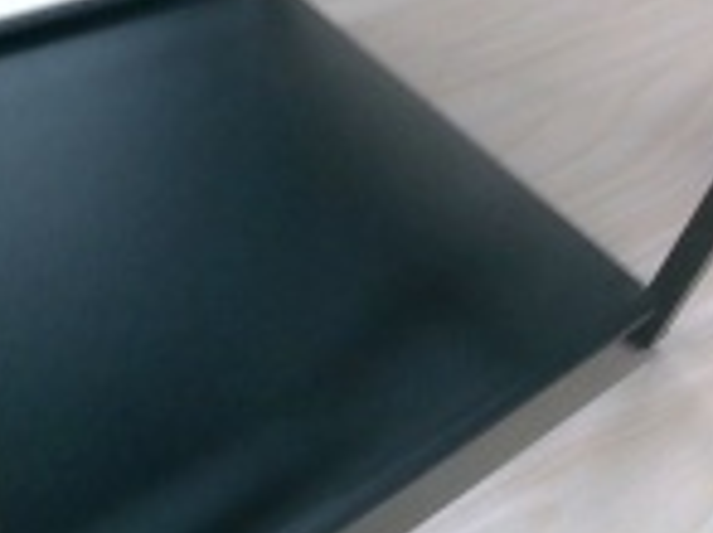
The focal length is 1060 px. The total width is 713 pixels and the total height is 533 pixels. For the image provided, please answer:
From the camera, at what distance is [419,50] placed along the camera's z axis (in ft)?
1.24

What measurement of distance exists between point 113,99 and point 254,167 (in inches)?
1.99

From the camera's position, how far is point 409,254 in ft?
0.98

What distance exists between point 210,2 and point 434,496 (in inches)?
8.03

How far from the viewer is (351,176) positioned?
0.32 metres

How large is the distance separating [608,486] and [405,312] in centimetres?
6.9

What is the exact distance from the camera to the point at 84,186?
0.30 m

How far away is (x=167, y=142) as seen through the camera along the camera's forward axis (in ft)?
1.04

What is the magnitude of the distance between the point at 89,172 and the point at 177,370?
0.07 m

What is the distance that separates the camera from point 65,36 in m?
0.34

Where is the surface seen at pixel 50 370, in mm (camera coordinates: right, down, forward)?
(-73, 25, 252)

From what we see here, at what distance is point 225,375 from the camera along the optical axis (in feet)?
0.85

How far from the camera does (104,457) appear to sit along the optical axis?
0.24 metres

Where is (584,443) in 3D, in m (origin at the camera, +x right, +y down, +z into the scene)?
(0.059, 0.046, 0.270)

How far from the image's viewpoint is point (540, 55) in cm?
36.1

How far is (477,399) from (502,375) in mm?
11

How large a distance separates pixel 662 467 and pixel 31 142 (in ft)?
0.65

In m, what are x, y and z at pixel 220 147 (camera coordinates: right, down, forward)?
(-0.041, -0.036, 0.319)
